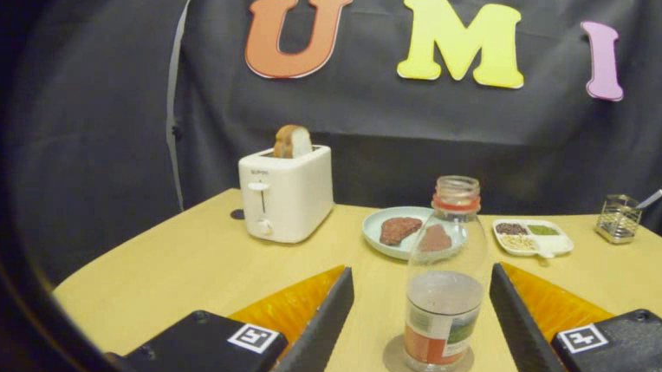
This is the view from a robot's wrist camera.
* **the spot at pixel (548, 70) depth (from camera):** 55.1 centimetres
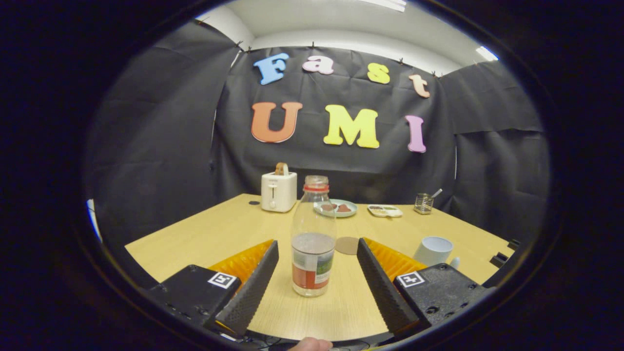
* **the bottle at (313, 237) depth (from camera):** 17.8 centimetres
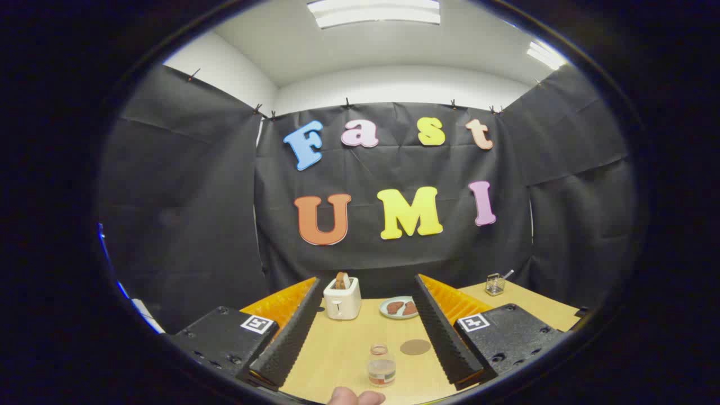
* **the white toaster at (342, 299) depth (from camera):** 62.6 centimetres
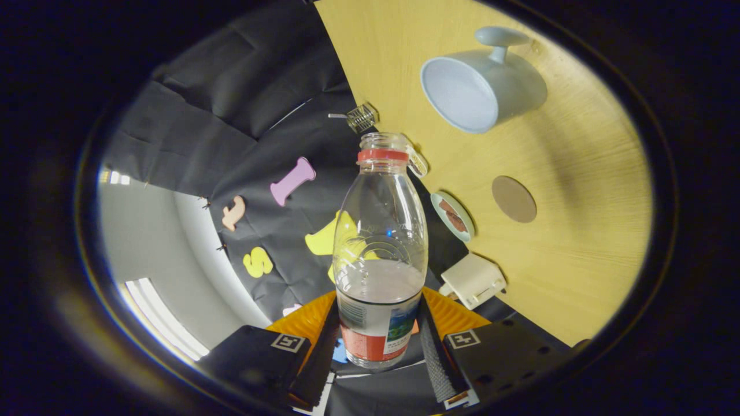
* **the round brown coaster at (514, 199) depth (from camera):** 31.2 centimetres
